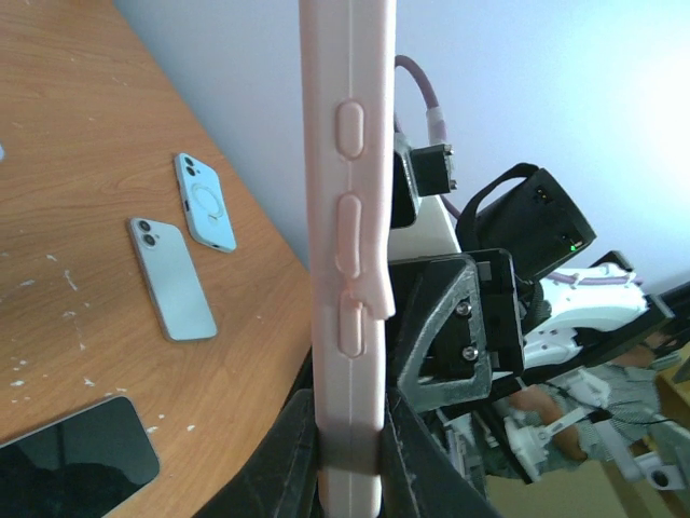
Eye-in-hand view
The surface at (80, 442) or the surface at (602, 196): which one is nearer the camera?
surface at (80, 442)
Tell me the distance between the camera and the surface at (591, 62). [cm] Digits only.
63.4
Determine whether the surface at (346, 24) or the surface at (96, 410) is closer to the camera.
surface at (346, 24)
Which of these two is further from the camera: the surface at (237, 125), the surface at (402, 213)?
surface at (237, 125)
